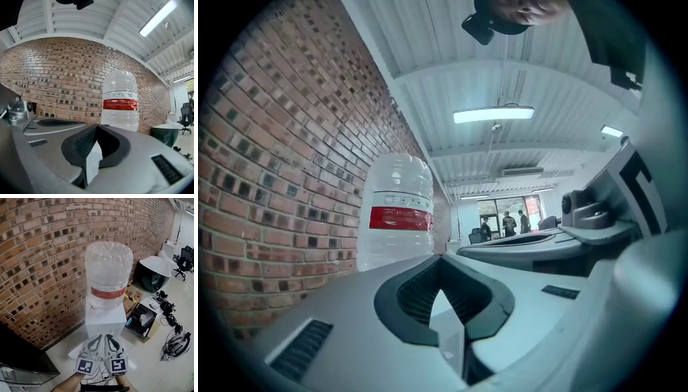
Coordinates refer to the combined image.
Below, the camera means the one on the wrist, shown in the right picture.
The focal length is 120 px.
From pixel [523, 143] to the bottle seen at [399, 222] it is 3.01 metres.
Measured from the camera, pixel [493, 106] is 1.21 metres away.
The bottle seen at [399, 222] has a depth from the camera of 0.26 metres.
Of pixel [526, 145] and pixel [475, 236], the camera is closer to pixel [526, 145].
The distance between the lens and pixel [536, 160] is 2.82 metres.
